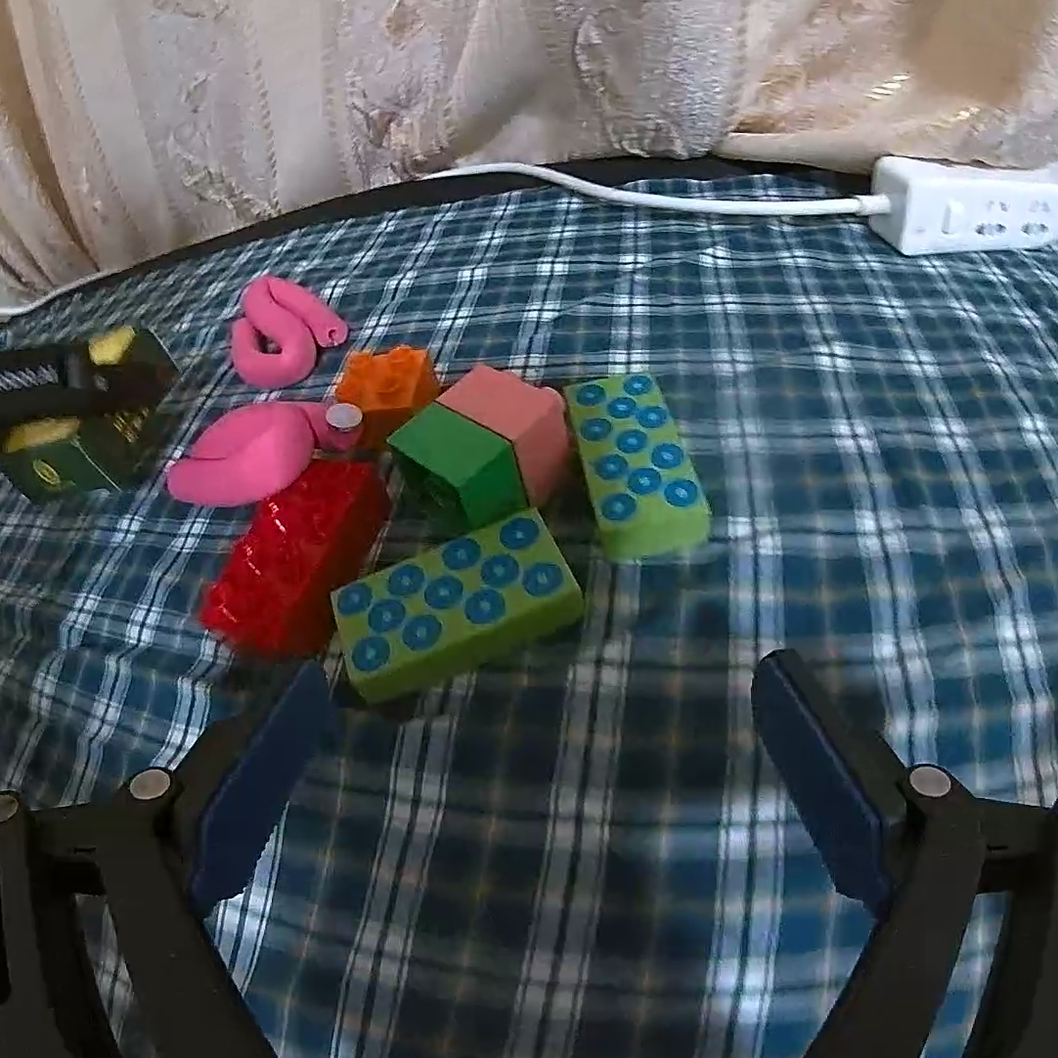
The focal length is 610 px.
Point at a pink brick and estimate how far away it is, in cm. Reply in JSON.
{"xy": [516, 416], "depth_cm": 15.8}
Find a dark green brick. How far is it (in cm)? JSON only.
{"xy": [458, 474], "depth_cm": 14.8}
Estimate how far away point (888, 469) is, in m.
0.16
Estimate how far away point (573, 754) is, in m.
0.13
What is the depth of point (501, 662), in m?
0.14
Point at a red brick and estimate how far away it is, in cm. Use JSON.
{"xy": [296, 557], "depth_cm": 15.2}
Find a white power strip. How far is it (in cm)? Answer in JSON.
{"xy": [991, 205], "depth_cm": 21.9}
